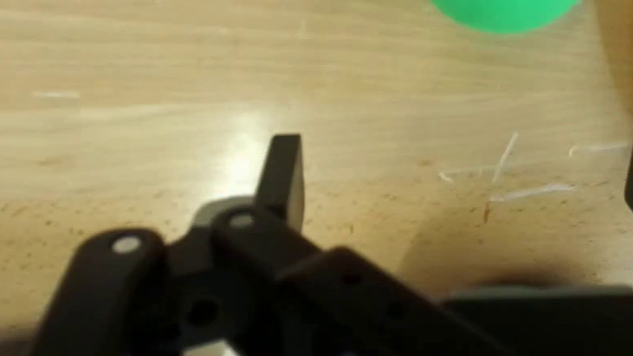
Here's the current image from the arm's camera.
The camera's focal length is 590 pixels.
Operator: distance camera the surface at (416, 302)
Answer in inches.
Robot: 3.3 in
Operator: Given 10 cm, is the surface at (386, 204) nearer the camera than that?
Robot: No
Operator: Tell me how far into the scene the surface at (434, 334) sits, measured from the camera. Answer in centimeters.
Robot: 7.7 cm
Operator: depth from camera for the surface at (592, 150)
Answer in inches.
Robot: 10.5 in
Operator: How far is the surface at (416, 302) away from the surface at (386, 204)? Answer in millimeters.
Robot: 201 mm
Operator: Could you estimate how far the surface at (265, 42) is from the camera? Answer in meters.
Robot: 0.236 m
